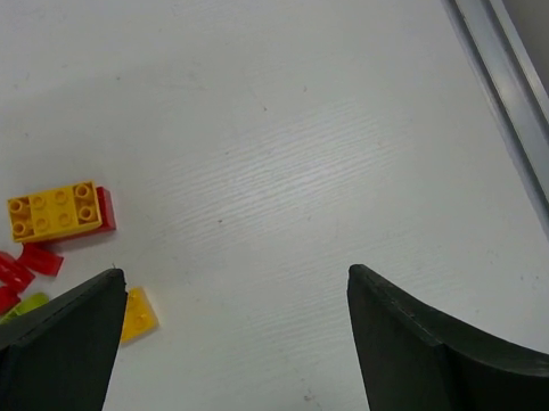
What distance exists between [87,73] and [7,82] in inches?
2.63

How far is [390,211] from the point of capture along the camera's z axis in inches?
14.17

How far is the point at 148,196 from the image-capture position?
0.352m

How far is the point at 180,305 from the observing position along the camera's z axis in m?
0.338

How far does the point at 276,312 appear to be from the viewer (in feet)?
1.117

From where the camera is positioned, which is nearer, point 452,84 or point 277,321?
point 277,321

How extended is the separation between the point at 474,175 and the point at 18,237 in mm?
348

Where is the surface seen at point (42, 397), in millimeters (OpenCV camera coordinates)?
(-47, 39, 88)

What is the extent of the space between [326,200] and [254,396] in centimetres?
15.8

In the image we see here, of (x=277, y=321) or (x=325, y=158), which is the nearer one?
(x=277, y=321)

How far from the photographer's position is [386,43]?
387 millimetres

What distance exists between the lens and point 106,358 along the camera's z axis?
0.417ft

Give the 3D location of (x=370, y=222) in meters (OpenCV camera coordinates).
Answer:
(0.075, 0.014, 0.357)

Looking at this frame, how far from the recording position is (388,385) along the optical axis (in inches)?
4.21

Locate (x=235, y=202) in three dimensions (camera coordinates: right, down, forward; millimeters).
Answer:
(-31, -3, 355)

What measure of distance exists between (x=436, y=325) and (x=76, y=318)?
0.082 meters

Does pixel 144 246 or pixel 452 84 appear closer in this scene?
pixel 144 246

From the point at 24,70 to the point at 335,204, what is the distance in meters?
0.280

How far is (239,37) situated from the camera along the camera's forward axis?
382 mm

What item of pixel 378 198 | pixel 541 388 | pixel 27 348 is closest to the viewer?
pixel 541 388

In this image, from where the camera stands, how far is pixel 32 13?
0.376m

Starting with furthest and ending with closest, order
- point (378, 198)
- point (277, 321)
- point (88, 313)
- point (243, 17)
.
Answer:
1. point (243, 17)
2. point (378, 198)
3. point (277, 321)
4. point (88, 313)

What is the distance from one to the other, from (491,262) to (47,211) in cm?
33.5
